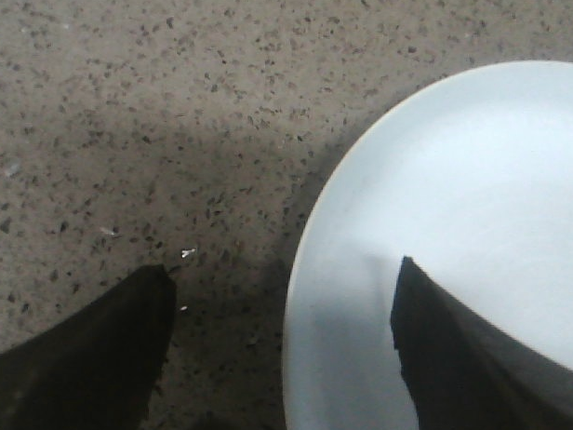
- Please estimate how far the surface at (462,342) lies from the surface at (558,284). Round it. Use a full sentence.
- The estimated distance from the surface at (558,284) to the surface at (462,342) is 10 cm.
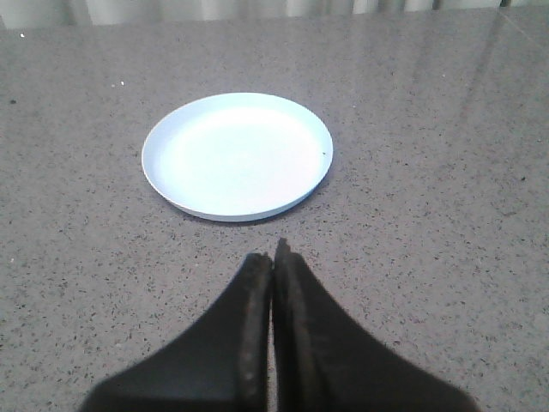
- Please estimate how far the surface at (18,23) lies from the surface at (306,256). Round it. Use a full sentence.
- The estimated distance from the surface at (306,256) to the surface at (18,23) is 58 cm.
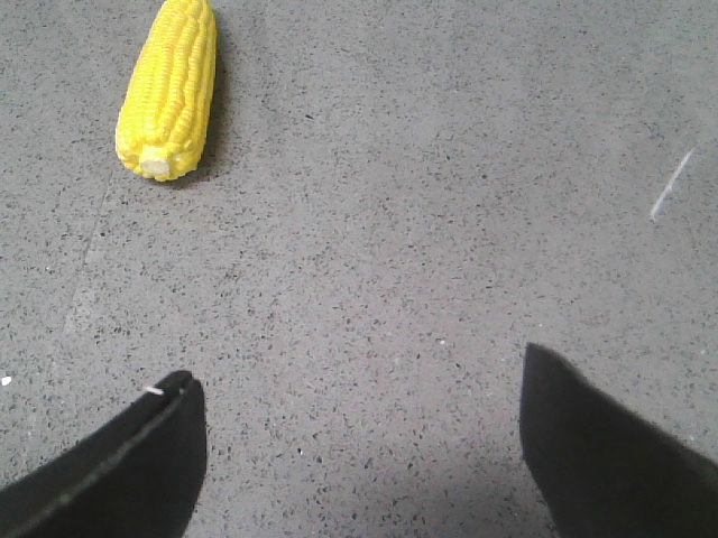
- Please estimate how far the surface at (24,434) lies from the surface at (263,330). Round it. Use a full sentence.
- The estimated distance from the surface at (263,330) to the surface at (24,434) is 12 cm.
